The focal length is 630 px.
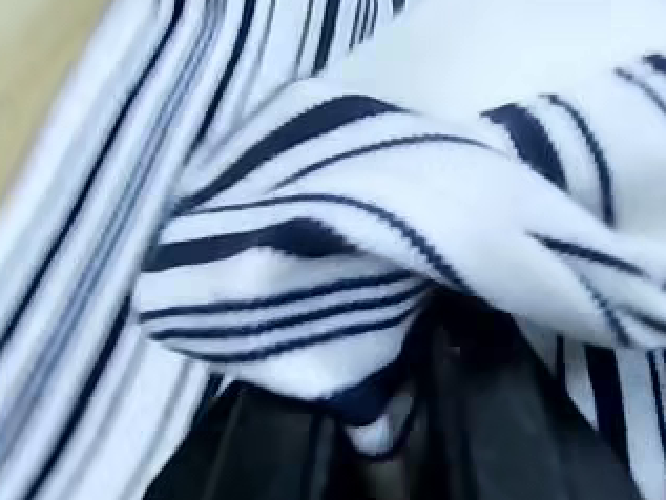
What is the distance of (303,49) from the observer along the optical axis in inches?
5.82

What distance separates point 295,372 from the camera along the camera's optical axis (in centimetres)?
6.5

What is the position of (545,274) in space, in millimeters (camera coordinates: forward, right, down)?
(63, 22, 2)

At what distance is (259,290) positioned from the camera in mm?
67

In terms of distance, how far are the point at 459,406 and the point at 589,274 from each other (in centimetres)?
2.0

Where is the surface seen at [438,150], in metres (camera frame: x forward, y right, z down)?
(0.068, 0.011, -0.011)

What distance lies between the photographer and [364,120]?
7.5 centimetres

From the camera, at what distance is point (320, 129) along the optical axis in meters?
0.08

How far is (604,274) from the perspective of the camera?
0.07m

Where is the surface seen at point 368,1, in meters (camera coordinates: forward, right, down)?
(0.155, 0.009, -0.060)

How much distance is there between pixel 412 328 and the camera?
0.223ft

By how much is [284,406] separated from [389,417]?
0.037 feet

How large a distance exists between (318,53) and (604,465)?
11.4 centimetres

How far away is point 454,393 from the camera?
0.200 ft

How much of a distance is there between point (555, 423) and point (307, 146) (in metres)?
0.04

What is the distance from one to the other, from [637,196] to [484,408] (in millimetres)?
33

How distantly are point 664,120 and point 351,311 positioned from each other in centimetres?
4.6

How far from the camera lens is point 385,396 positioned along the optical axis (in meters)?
0.07
